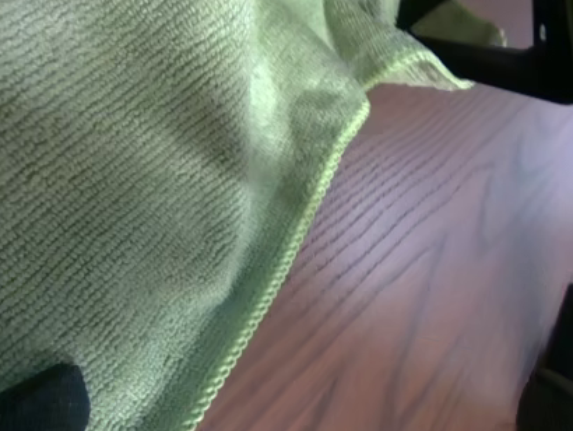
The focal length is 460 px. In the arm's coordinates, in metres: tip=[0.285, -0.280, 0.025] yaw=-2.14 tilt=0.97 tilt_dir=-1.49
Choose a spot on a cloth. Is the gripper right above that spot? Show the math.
Cloth: pixel (102, 123)
Going straight down, the gripper lands at: (196, 366)
Offset right in the image ≈ -0.028 m
Offset up in the image ≈ 0.056 m
Image right, in the arm's axes = (cos(yaw), sin(yaw)) = (cos(-2.14), sin(-2.14)) = (-0.539, -0.842)
Image up, in the arm's axes = (-sin(yaw), cos(yaw)) = (0.842, -0.539)
Move = offset right × image right + offset up × image up = -0.028 × (-0.539, -0.842) + 0.056 × (0.842, -0.539) = (0.062, -0.007) m
New position = tip + move = (0.285, -0.280) + (0.062, -0.007) = (0.347, -0.287) m
Length of the move = √(0.062² + (-0.007)²) = 0.062 m
Lined up (within 0.02 m)? 0.062 ≥ 0.02, so no
